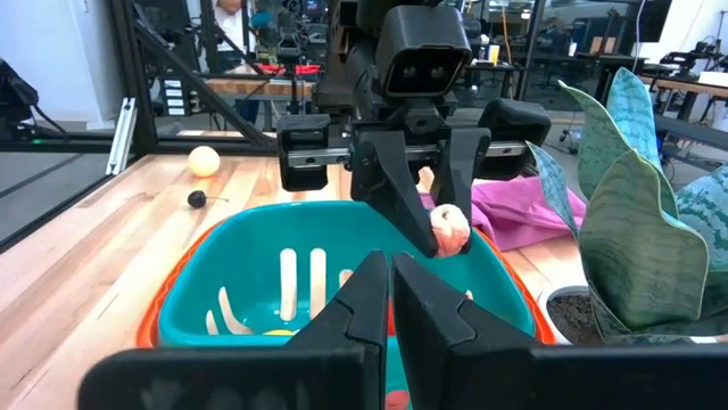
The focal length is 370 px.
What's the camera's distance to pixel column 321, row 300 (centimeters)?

Roughly 33.7 cm from the viewpoint.

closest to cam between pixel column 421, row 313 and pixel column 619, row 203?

Pixel column 421, row 313, it seems.

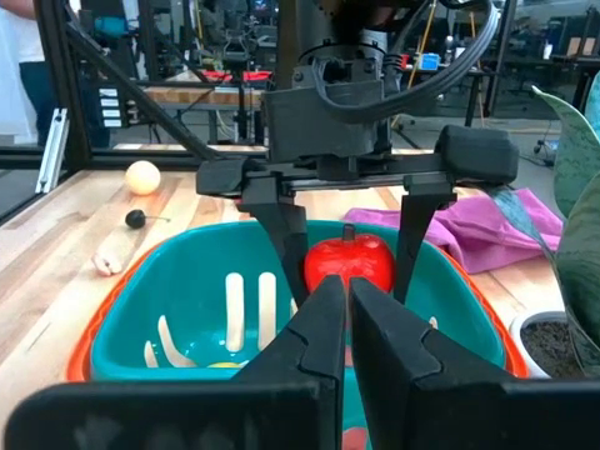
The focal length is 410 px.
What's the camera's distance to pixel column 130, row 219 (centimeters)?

Roughly 52.7 cm from the viewpoint.

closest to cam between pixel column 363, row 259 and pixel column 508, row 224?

Pixel column 363, row 259, it seems.

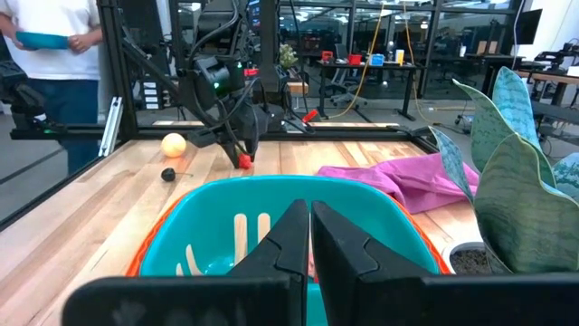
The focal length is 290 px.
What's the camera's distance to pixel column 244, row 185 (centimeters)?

Roughly 31.6 cm from the viewpoint.

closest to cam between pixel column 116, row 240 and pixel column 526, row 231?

Pixel column 526, row 231, it seems.

